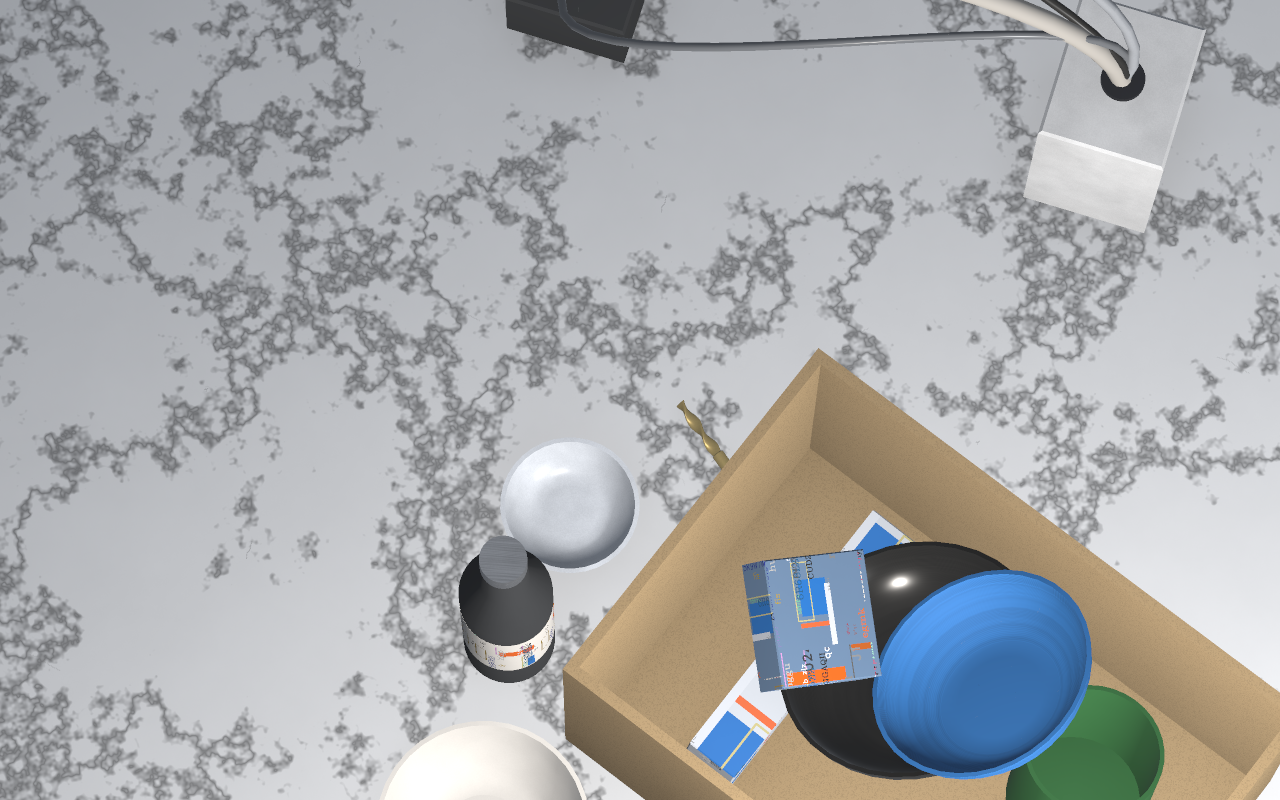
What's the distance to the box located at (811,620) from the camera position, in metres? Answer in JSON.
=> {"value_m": 3.72}
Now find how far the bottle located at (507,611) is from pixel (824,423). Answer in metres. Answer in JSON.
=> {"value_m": 0.26}
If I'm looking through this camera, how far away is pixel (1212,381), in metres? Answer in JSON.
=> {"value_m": 3.97}
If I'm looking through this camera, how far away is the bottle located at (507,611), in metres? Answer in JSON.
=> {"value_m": 3.76}
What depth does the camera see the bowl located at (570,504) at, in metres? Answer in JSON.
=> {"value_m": 3.95}
